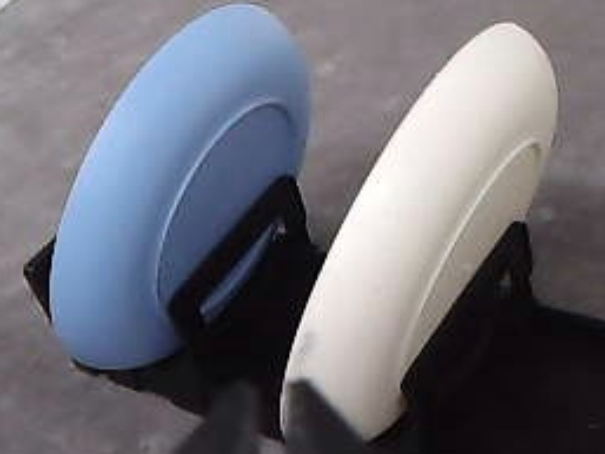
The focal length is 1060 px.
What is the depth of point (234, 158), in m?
0.511
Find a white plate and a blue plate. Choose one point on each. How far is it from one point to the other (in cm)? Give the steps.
White plate: at (455, 177), depth ~ 37.3 cm
Blue plate: at (205, 130), depth ~ 47.7 cm
Gap in the image plane ~ 9.6 cm
Depth gap = 47.7 - 37.3 = 10.4 cm
Straight-line distance = sqrt(gap in the image plane**2 + depth gap**2) = sqrt(9.6**2 + 10.4**2) = 14.2 cm
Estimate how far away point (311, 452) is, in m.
0.105
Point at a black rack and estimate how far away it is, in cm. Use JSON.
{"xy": [540, 408], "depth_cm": 48.5}
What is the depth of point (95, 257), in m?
0.462
